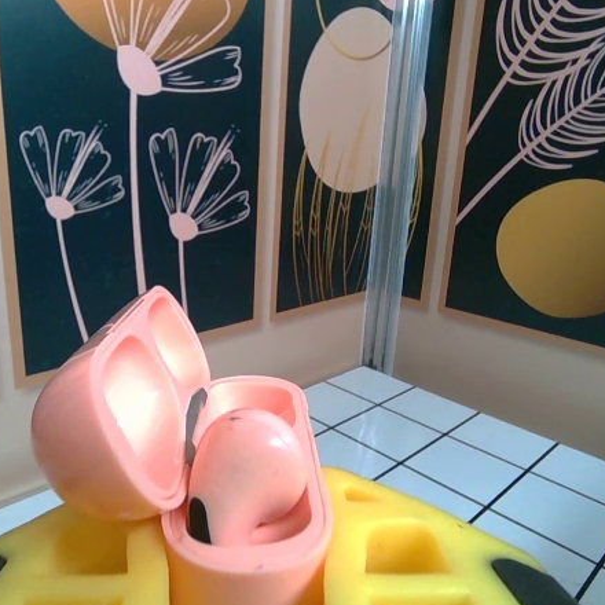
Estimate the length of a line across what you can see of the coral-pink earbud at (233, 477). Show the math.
Real size ≈ 1.5 cm
Edges: (190, 477), (305, 477)
Size in pixels = 305 - 190 = 115 px
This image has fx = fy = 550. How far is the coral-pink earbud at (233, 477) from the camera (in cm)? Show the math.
Depth = focal length * real size / size in pixels = 550 * 1.5 / 115 = 7.2 cm
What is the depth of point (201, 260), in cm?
65.5
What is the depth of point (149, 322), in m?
0.09
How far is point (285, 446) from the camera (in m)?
0.07
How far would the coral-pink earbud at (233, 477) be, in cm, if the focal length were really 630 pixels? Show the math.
Depth = focal length * real size / size in pixels = 630 * 1.5 / 115 = 8.2 cm
